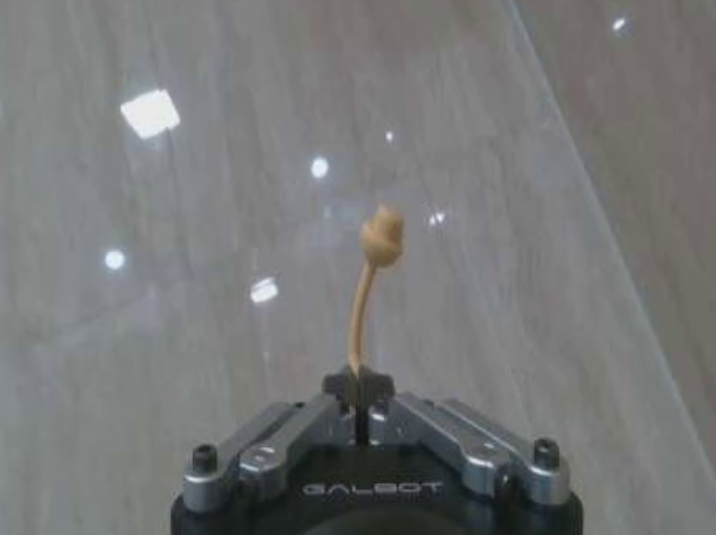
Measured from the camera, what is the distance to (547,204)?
2.008 ft

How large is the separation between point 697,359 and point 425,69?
396 millimetres

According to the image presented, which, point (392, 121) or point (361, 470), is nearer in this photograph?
point (361, 470)

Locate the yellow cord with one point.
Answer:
(381, 243)

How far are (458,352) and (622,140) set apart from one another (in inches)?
9.55

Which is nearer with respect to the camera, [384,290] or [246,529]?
[246,529]

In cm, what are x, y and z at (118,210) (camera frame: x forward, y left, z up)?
(64.7, 31.7, 5.8)

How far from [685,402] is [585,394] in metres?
0.099

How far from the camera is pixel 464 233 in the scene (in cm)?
61.1

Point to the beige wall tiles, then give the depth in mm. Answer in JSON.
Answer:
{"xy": [146, 41], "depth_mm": 704}

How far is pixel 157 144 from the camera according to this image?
0.666m

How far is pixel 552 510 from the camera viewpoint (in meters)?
0.124

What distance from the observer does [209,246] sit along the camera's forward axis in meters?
0.628

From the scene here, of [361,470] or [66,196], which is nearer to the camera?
[361,470]

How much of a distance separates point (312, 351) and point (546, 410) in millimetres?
263

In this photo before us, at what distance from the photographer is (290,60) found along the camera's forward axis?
2.242 feet

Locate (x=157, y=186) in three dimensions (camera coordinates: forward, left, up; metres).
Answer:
(0.652, 0.267, 0.082)

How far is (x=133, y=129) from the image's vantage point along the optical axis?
26.47 inches

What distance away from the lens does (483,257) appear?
60.3 centimetres
